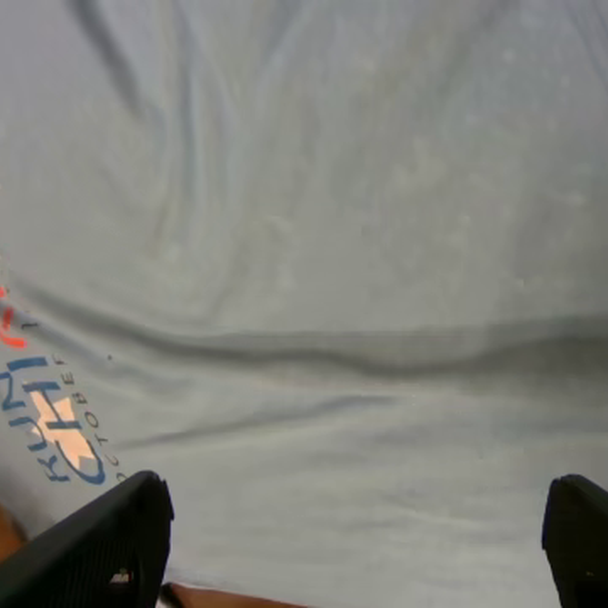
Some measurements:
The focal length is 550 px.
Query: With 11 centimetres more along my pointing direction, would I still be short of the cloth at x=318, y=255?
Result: yes
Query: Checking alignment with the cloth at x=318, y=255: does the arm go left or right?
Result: left
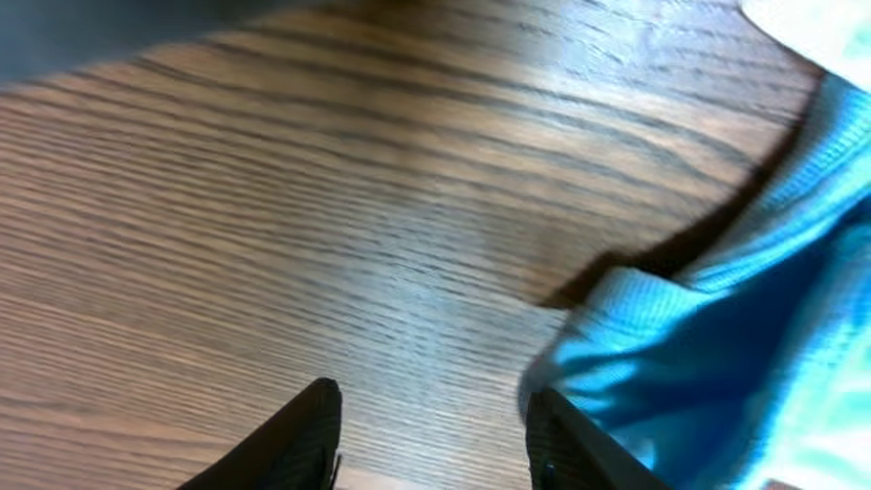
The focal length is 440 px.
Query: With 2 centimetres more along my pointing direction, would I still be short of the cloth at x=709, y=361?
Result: yes
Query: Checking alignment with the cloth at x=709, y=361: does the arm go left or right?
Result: right
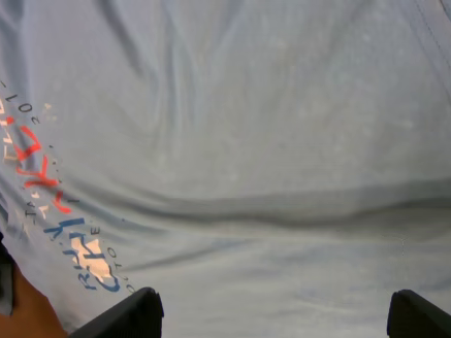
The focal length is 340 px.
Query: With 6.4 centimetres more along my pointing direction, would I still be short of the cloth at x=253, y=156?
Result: yes
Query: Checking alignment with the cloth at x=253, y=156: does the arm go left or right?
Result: left
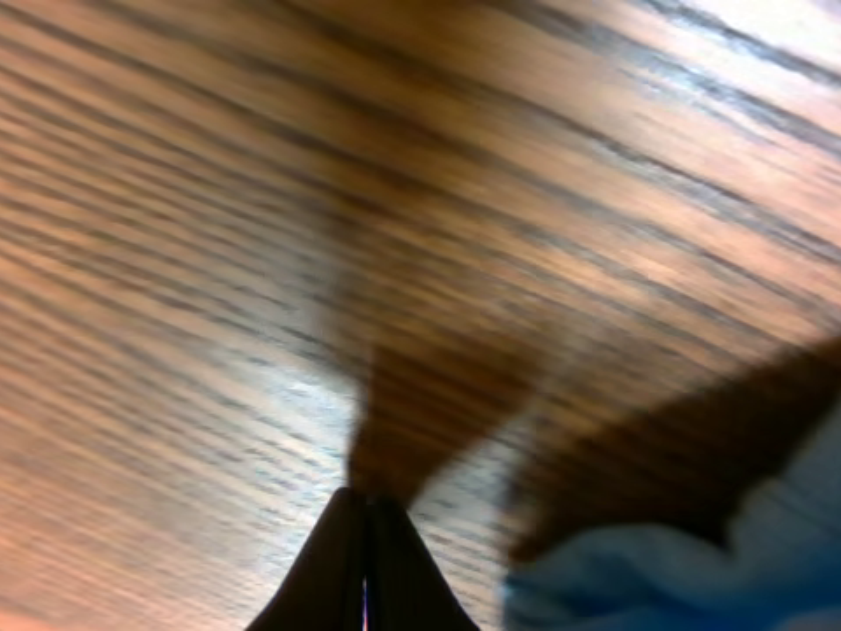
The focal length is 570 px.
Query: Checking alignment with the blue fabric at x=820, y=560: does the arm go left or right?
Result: right
